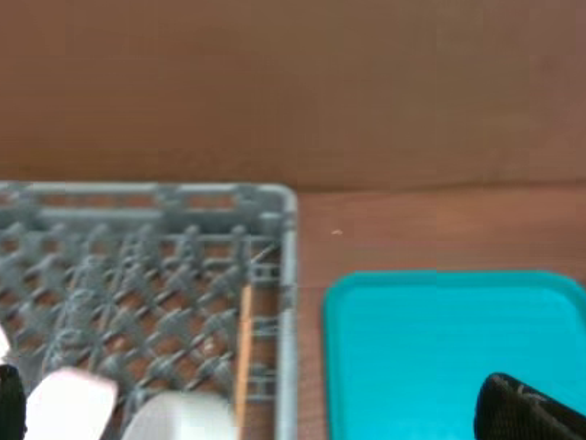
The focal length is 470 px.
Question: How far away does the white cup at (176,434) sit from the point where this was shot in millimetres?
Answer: 347 mm

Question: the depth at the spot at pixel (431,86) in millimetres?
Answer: 562 mm

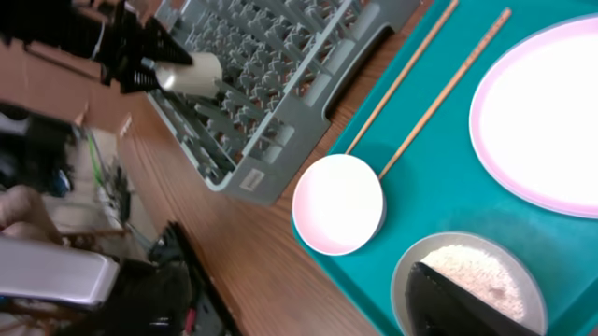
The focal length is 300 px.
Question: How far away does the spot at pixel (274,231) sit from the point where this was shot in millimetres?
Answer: 466 mm

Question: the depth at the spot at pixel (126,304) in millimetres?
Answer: 66 mm

